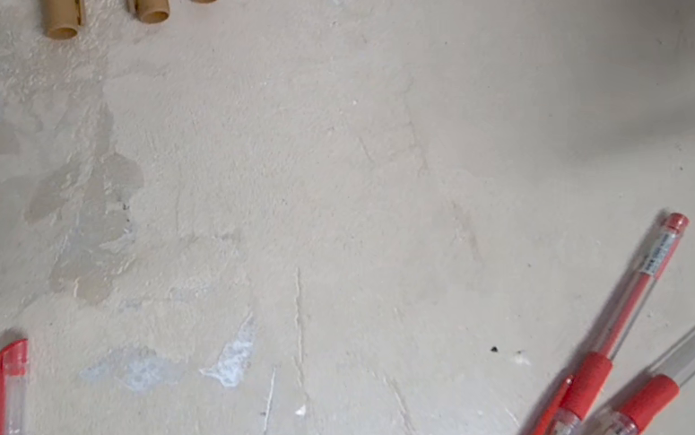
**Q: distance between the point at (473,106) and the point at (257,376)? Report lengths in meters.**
0.161 meters

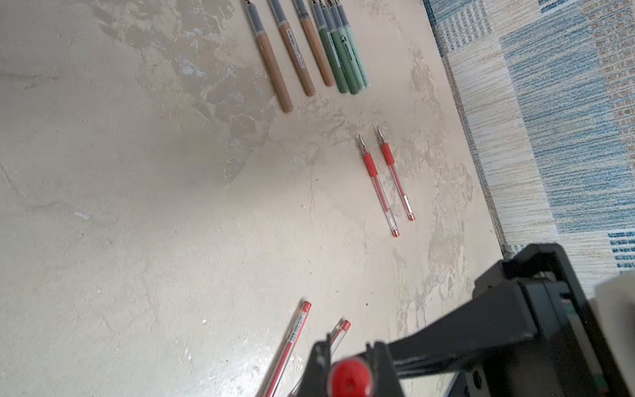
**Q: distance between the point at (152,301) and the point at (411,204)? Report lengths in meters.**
0.354 meters

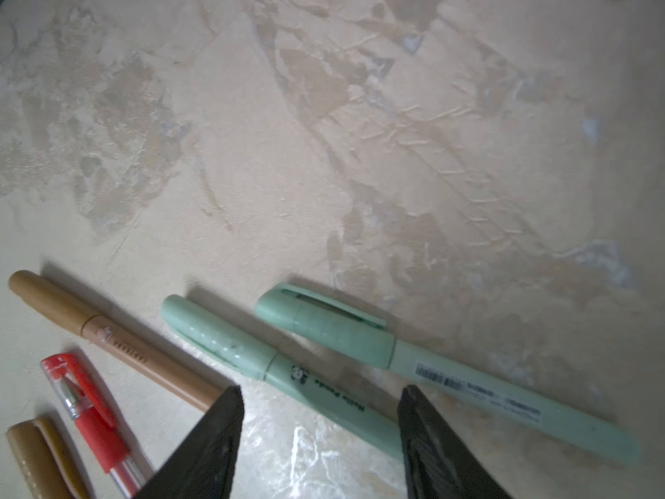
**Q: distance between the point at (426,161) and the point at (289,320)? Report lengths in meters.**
0.084 meters

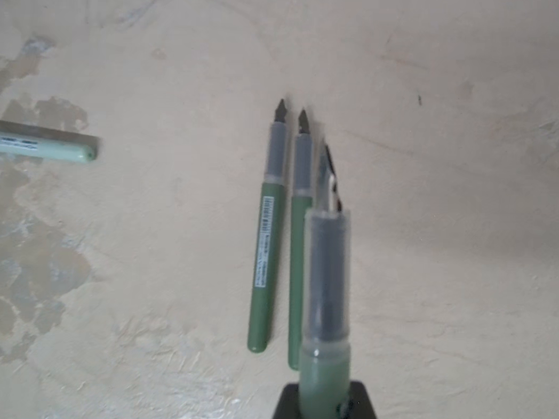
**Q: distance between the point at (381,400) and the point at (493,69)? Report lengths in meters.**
0.167 meters

